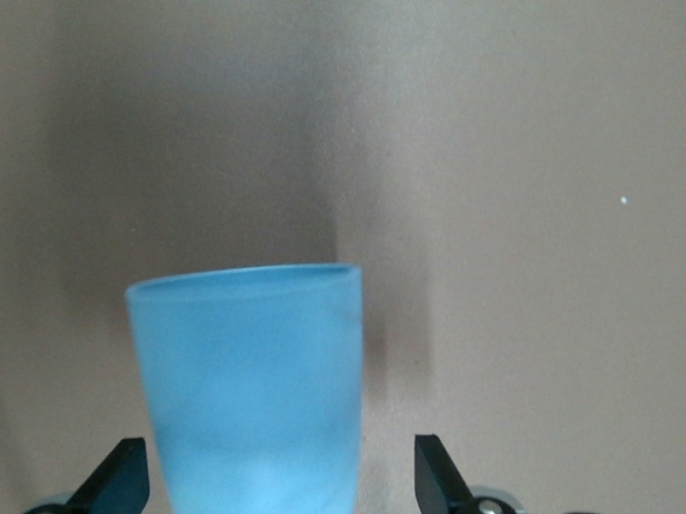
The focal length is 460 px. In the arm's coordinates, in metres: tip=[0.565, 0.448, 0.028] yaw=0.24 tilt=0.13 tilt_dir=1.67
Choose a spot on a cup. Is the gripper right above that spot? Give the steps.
Cup: pixel (245, 399)
Spot straight below the gripper: (282, 449)
Gap right in the picture ≈ -0.009 m
Gap up in the picture ≈ 0.027 m
Picture right, in the arm's axes = (cos(yaw), sin(yaw)) = (cos(0.24), sin(0.24)) = (0.971, 0.238)
Picture up, in the arm's axes = (-sin(yaw), cos(yaw)) = (-0.238, 0.971)
Move = gap right × picture right + gap up × picture up = -0.009 × (0.971, 0.238) + 0.027 × (-0.238, 0.971) = (-0.015, 0.024) m
Target = tip + move = (0.565, 0.448) + (-0.015, 0.024) = (0.550, 0.472) m
Distance to move = √((-0.015)² + 0.024²) = 0.028 m
Lined up (within 0.02 m)? 0.028 ≥ 0.02, so no
